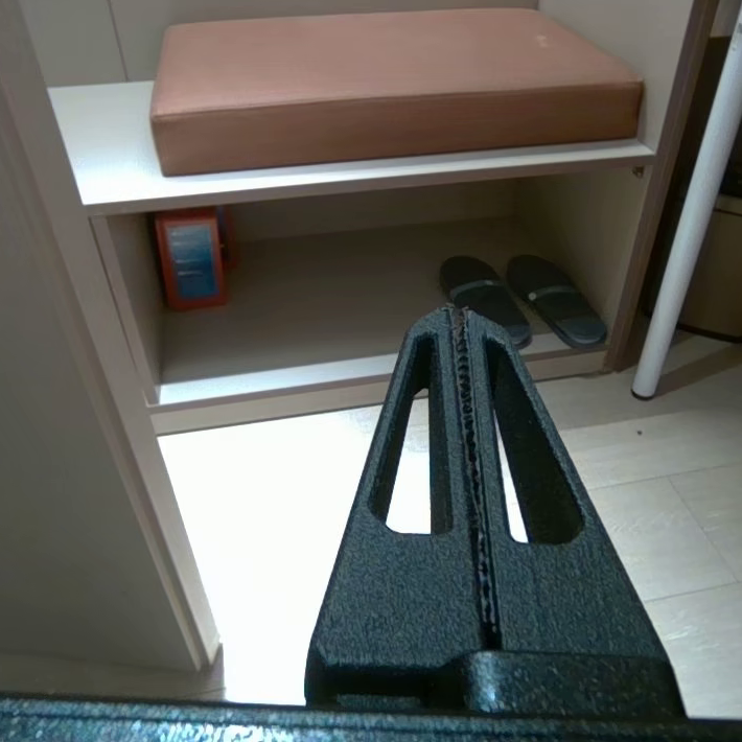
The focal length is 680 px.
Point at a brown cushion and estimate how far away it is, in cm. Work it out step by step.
Pixel: (305, 90)
Opposite edges: (151, 101), (626, 65)
Size in the image = √((626 − 151)² + (101 − 65)²) = 476 px
Actual size ≈ 69.6 cm
Distance from the camera = focal length × actual size ÷ size in the image = 680 × 69.6 ÷ 476 = 99.4 cm
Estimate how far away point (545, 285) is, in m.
1.311
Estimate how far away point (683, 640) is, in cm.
87.6
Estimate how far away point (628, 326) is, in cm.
121.6
